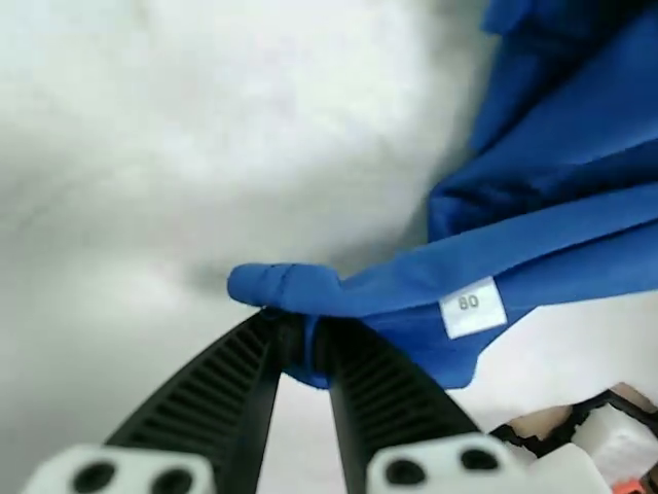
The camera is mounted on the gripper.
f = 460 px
1. Before I do anything, I need to know how wide the white tag located at (474, 309) is. Use mm.
16mm
